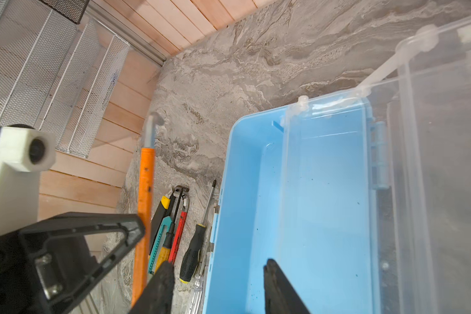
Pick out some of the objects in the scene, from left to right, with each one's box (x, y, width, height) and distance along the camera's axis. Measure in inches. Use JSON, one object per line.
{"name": "teal utility knife", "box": [148, 216, 24, 58], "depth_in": 16.8}
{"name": "black screwdriver", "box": [180, 180, 36, 103], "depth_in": 13.2}

